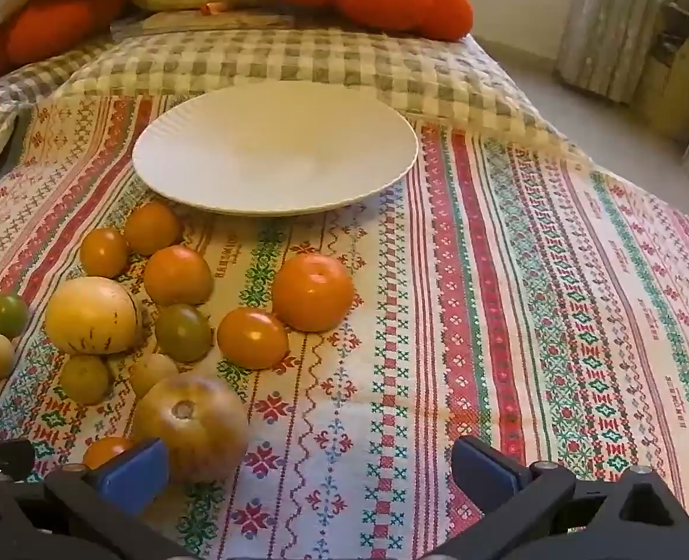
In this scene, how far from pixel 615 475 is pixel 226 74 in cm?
46.2

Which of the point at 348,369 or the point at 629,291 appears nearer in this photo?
the point at 348,369

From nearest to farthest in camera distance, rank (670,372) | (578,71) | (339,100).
(670,372) → (339,100) → (578,71)

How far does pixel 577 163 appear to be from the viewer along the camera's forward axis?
41.8cm

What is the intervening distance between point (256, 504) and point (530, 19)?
8.134ft

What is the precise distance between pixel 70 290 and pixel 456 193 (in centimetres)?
29.8

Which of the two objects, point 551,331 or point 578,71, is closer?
point 551,331

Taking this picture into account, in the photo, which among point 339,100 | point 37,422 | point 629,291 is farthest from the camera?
point 339,100

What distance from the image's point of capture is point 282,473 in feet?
0.606

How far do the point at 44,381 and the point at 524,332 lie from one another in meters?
0.296

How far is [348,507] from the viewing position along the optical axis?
17.7 cm

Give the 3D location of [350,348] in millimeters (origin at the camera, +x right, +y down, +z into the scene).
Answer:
(4, 37, 238)

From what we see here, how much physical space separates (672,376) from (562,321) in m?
0.101

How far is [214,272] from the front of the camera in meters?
0.270

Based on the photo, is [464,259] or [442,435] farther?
[464,259]

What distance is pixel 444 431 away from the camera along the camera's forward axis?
0.697 ft

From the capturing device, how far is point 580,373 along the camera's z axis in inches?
9.65

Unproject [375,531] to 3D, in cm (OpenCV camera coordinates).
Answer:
(1.6, 11.0, 17.0)

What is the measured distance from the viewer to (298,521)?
16.9 centimetres

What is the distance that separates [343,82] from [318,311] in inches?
10.96

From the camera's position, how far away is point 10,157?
1.207 ft

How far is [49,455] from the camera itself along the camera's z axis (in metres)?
0.174

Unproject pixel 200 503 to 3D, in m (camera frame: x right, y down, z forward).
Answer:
(-0.064, 0.100, 0.170)
